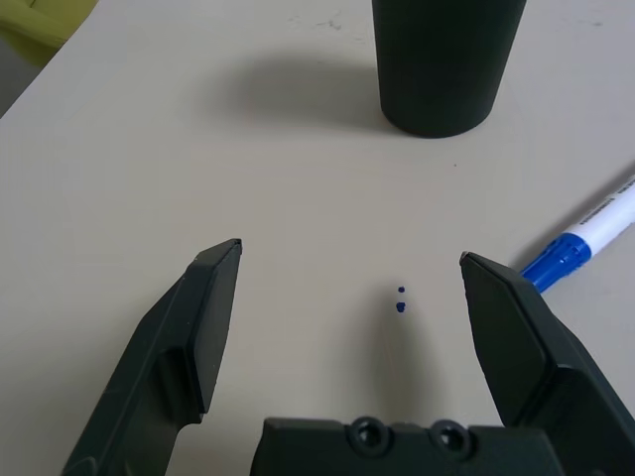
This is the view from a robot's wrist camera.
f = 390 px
Which one is closer up, the spot at <457, 53> or the spot at <581, 137>? Tell me briefly.
=> That's the spot at <457, 53>.
Which one is closer up, the spot at <565, 145> or the spot at <207, 423>? Tell me briefly.
=> That's the spot at <207, 423>.
Which one is closer up, the spot at <294, 279> or the spot at <254, 433>? Tell me briefly.
=> That's the spot at <254, 433>.
What's the range from the camera to the spot at <451, 301>? Round it. Tell me briefly.
=> Looks like 16 centimeters.
How far does the spot at <581, 137> sit from the spot at <451, 301>? Round it. Tell me briefly.
=> 12 centimeters or so.
How far is the spot at <254, 433> from the spot at <294, 279>? Round it. Tell me briefly.
=> I get 7 centimeters.
If I drew a straight line from the spot at <457, 53> to the spot at <565, 145>, how long would it be? Round it. Tell me briefly.
=> ~8 centimeters
